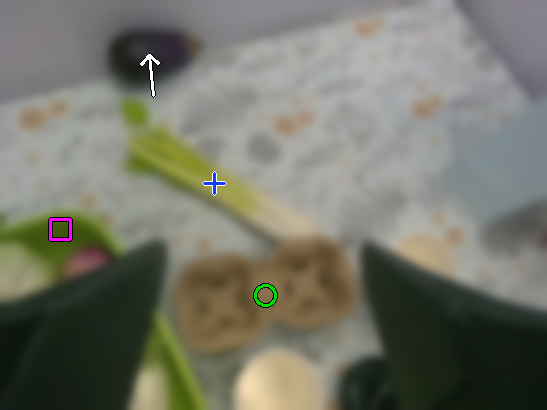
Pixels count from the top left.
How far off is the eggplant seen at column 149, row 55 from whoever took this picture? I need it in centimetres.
49.6 centimetres.

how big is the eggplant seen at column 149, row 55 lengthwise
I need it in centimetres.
13.0 centimetres.

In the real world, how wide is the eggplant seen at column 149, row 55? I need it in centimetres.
7.5 centimetres.

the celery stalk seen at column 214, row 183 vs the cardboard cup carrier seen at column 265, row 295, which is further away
The celery stalk.

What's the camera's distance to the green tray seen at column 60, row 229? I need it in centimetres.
39.2 centimetres.

